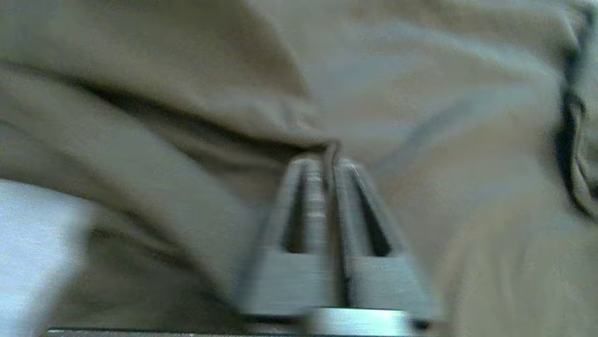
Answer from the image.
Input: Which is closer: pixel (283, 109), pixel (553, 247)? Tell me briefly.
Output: Looks like pixel (283, 109).
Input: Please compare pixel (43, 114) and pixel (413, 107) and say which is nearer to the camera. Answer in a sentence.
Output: That would be pixel (43, 114).
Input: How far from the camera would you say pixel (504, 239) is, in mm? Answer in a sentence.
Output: The depth is 160 millimetres.
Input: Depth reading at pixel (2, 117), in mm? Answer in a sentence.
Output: The camera is 102 millimetres from pixel (2, 117).
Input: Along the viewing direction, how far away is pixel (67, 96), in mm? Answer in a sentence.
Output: It's about 107 millimetres away.
